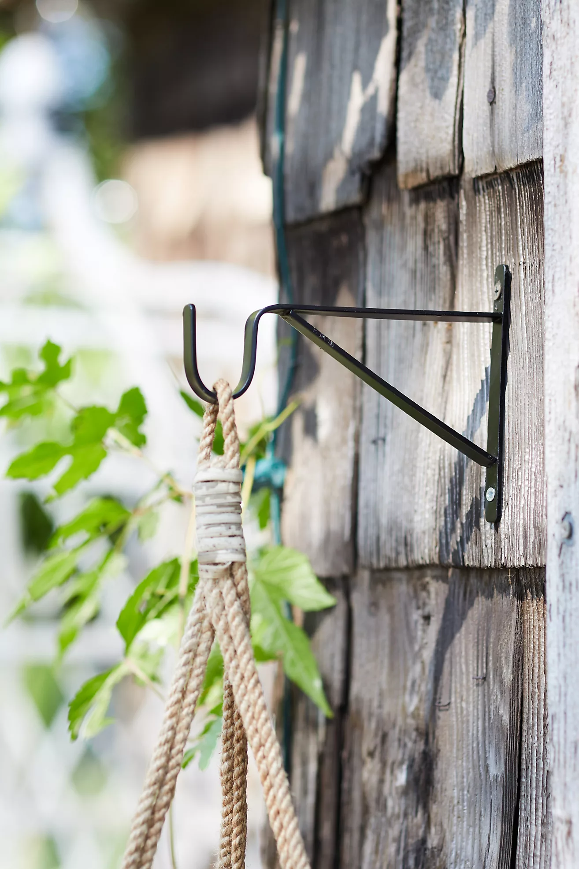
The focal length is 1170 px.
Question: What's the span of the white twine wrapping along its longest direction? Answer in mm.
Answer: It's 56 millimetres long.

Question: Looking at the picture, what's the actual width of the white twine wrapping? Answer in mm.
Answer: Maybe 27 millimetres.

Question: What is the Euclidean distance between the black metal bracket at (378,382) and the curved hook end of bracket at (193,357)? Answer in mm.
Answer: Somewhere around 139 millimetres.

Question: Work out how long the curved hook end of bracket at (193,357) is. Answer in mm.
Answer: Estimated 57 millimetres.

Question: Give me the range from the camera to the black metal bracket at (378,382). Answer in mm.
Answer: 763 millimetres or so.

